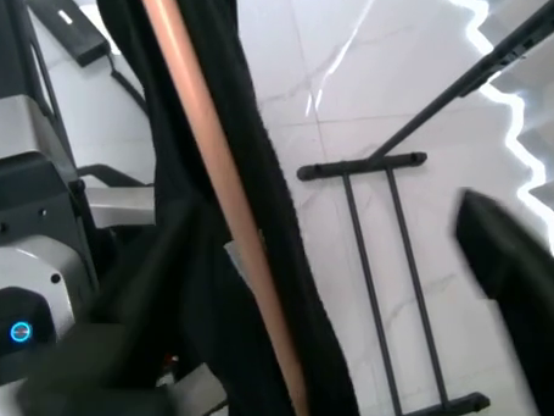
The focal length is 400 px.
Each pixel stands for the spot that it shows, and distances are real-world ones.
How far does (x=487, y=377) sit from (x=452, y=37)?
1084 millimetres

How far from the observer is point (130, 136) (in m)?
1.05

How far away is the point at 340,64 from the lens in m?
1.21

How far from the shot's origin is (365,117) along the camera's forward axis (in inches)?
46.87

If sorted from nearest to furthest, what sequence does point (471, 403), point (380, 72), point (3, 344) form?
point (3, 344)
point (471, 403)
point (380, 72)

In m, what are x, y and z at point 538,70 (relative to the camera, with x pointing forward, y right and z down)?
(1.270, 0.879, -0.462)

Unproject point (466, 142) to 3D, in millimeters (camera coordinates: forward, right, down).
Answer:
(1232, 610, -212)

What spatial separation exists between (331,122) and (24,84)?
3.023 feet

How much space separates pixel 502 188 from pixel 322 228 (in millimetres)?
614

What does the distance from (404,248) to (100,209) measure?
0.80m

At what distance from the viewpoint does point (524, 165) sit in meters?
1.25

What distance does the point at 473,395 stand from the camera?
1056mm

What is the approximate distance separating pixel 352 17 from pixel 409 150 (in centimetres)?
46.7

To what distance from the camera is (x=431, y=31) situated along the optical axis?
129.6cm

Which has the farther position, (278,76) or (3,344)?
(278,76)

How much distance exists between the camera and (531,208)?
3.994ft

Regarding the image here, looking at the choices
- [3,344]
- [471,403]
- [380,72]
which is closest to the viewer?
[3,344]

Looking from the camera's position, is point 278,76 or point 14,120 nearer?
point 14,120

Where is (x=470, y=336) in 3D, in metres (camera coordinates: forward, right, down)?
(1.101, 0.558, 0.367)

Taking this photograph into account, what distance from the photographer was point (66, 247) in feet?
1.11

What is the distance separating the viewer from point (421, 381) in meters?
1.05

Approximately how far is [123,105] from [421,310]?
0.98 metres

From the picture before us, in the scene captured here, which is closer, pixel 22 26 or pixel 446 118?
pixel 22 26
